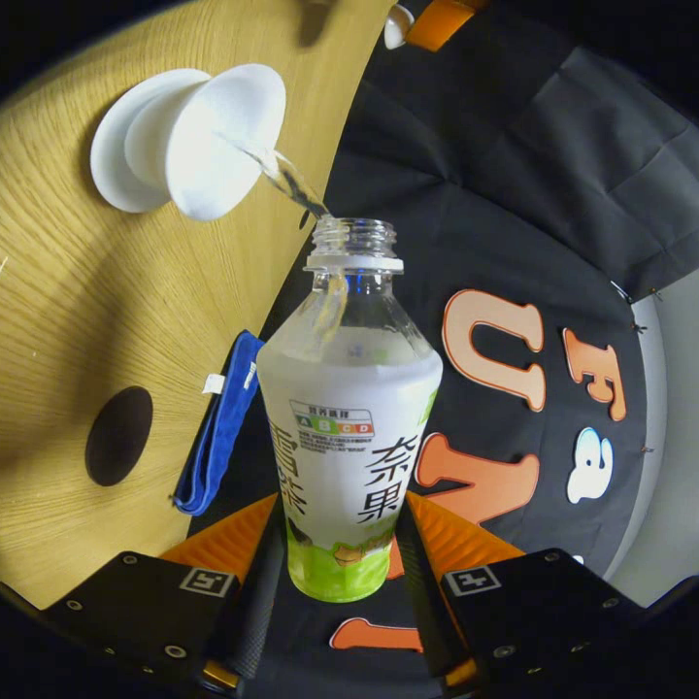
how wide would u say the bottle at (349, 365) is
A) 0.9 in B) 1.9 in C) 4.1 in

B)

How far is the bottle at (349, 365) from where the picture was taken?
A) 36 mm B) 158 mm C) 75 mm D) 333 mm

C)

